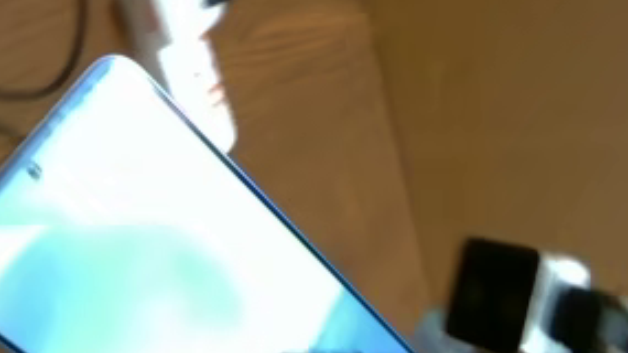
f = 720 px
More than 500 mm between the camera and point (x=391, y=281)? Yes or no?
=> Yes
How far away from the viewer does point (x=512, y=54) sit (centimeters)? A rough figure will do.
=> 83
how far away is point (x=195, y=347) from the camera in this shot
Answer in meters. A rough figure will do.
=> 0.20
